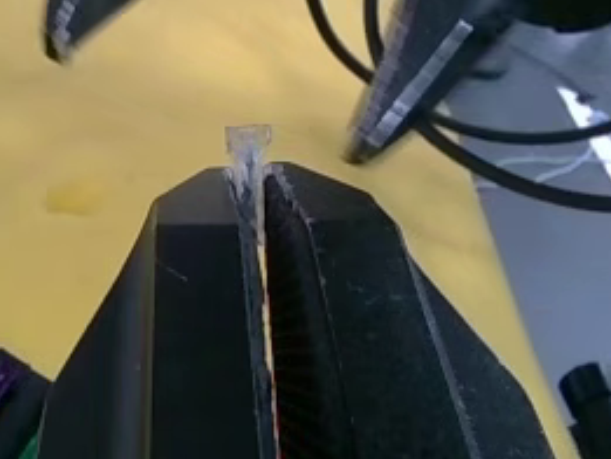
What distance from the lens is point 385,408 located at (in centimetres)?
6.5

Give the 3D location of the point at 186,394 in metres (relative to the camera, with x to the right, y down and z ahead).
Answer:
(-0.008, 0.011, 0.063)

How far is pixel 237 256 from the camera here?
0.246 ft

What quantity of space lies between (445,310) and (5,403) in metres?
0.13

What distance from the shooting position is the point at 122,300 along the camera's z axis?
7.1cm

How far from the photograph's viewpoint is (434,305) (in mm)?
74

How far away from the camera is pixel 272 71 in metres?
0.37

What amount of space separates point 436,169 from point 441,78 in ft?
0.90

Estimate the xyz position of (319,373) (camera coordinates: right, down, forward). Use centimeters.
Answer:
(0.1, 1.0, 6.9)

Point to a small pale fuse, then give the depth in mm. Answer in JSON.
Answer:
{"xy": [246, 153], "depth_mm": 98}

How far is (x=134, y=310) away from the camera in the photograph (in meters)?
0.07

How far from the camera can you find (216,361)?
0.07 metres

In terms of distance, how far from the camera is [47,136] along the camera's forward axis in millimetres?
283

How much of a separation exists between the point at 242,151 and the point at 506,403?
0.04 m

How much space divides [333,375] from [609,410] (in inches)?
27.24
